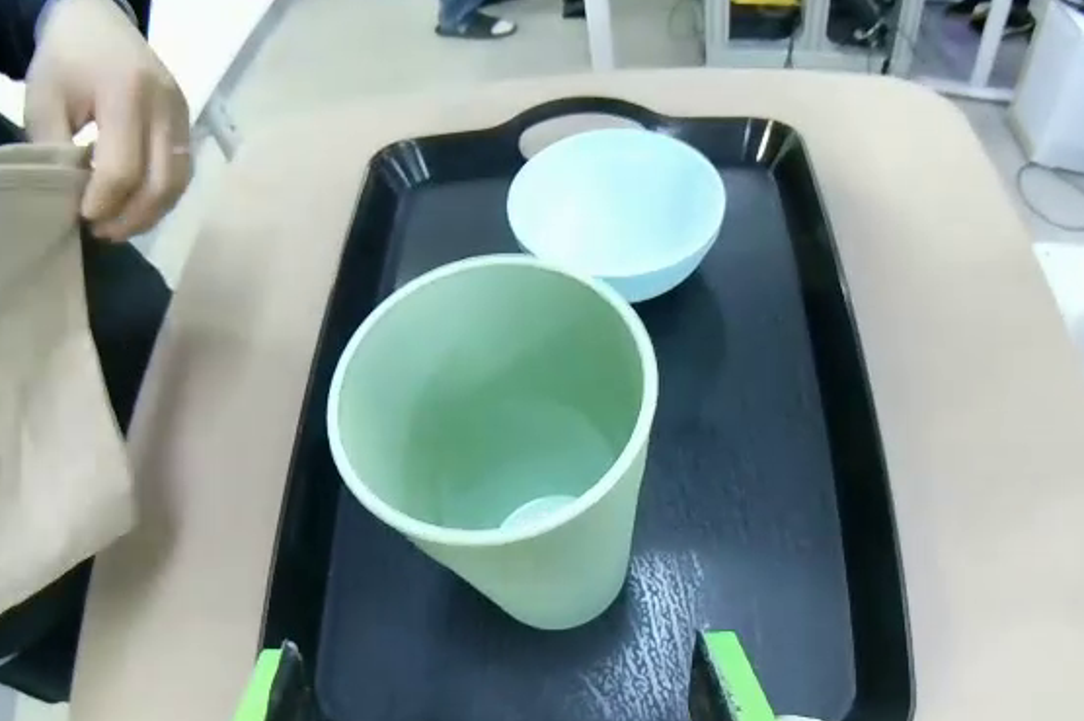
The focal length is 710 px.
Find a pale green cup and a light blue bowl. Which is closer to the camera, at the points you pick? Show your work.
Pale green cup: at (496, 433), depth ~ 27.5 cm
Light blue bowl: at (619, 209), depth ~ 37.7 cm
Comparison: 27.5 < 37.7
Closer to the camera: pale green cup
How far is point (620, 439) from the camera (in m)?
0.249
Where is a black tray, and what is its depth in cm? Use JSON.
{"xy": [769, 425], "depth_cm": 34.6}
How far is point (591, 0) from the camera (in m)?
1.538
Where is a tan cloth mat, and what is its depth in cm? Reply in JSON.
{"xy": [10, 365], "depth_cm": 25.3}
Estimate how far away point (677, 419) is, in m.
0.354
